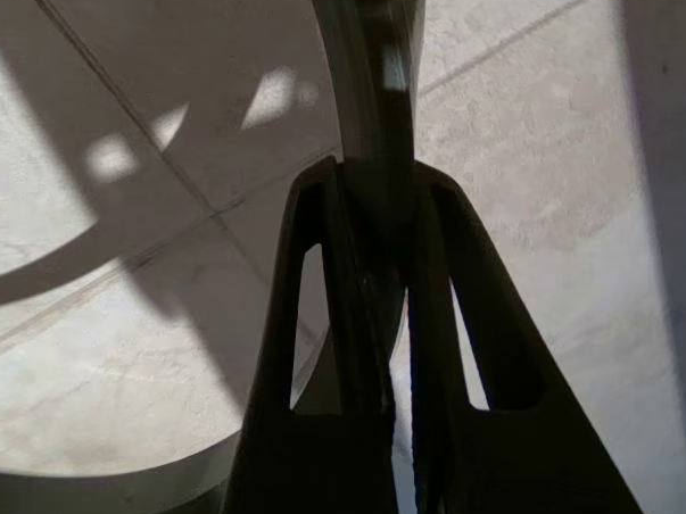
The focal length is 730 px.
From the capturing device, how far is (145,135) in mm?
259

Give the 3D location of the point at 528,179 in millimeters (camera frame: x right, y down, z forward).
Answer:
(88, -37, 351)

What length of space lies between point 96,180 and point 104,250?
0.109 ft

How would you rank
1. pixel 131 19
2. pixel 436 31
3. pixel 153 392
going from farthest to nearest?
1. pixel 153 392
2. pixel 436 31
3. pixel 131 19

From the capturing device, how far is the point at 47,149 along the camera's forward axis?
250 mm

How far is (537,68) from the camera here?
311 millimetres

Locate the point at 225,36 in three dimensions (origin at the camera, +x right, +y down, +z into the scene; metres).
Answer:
(-0.039, -0.074, 0.243)

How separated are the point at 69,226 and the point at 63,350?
6.5cm

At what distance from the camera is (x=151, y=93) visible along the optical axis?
9.80 inches

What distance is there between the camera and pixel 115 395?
13.30 inches

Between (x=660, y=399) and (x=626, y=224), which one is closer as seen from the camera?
(x=626, y=224)

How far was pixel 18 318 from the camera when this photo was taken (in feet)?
0.960

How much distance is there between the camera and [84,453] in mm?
356

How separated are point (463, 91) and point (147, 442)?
8.84 inches

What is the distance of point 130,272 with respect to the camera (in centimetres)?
29.6

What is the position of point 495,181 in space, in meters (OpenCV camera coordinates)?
(0.070, -0.035, 0.344)

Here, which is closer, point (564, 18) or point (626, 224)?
point (564, 18)

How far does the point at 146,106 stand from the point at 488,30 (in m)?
0.137

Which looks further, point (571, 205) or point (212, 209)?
point (571, 205)

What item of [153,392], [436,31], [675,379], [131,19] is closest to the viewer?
[131,19]

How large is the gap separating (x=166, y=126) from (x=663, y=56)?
0.736 feet

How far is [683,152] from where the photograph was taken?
0.375m

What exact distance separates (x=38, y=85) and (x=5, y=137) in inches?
0.87
